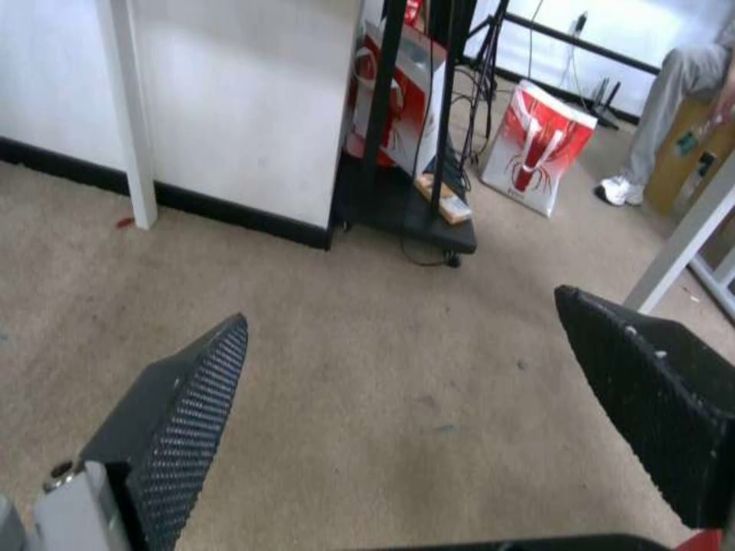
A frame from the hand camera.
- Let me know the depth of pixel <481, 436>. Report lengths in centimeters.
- approx. 74.0 centimeters
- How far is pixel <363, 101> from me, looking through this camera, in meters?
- approx. 1.036 meters
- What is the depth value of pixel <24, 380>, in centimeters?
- approx. 58.7 centimeters
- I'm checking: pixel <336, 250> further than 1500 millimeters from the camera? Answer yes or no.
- no
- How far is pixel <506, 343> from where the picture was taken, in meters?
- approx. 0.931 meters
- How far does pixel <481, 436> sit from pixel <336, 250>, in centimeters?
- approx. 48.9 centimeters
